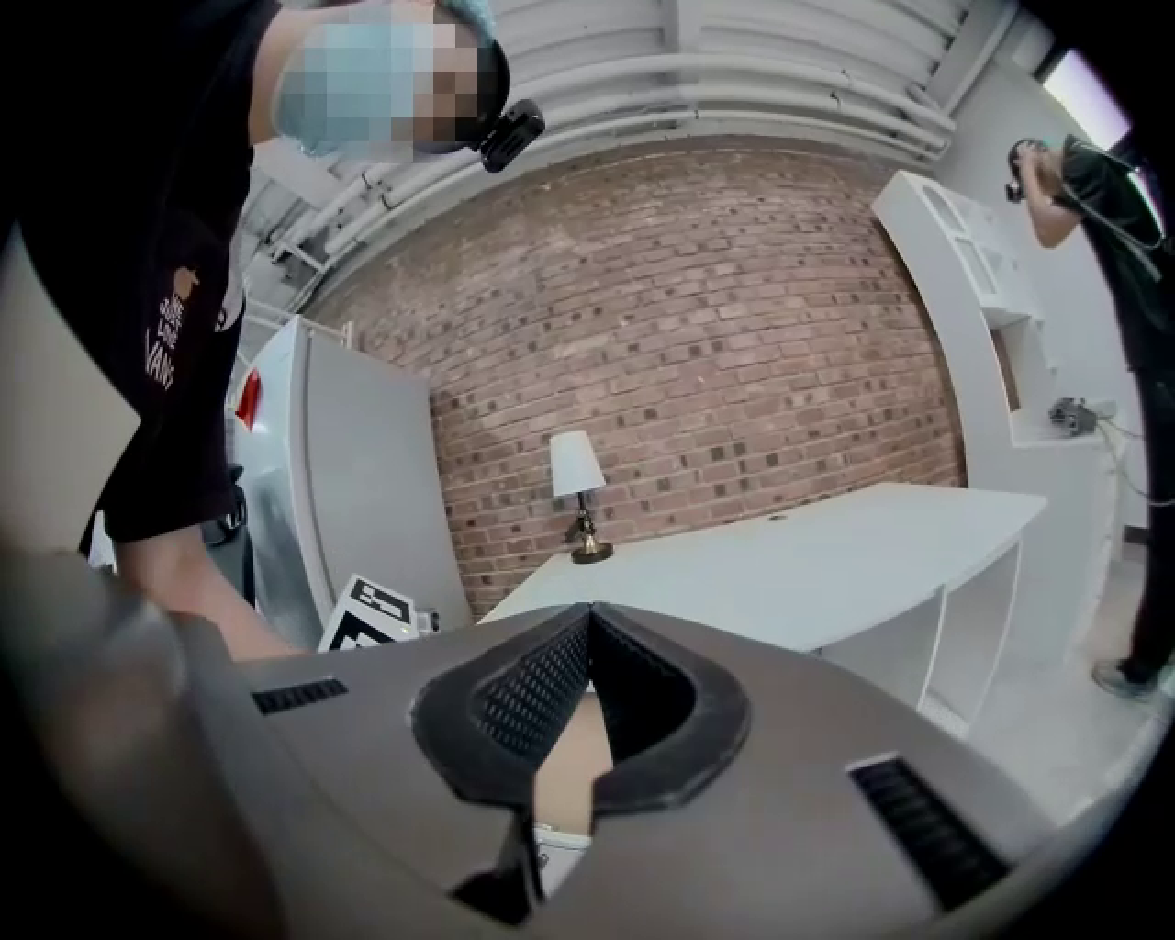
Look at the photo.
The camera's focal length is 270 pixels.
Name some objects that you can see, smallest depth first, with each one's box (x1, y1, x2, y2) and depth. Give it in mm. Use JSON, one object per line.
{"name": "black and white marker board", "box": [319, 575, 419, 652], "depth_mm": 147}
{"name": "white table lamp", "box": [551, 431, 615, 564], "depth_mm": 788}

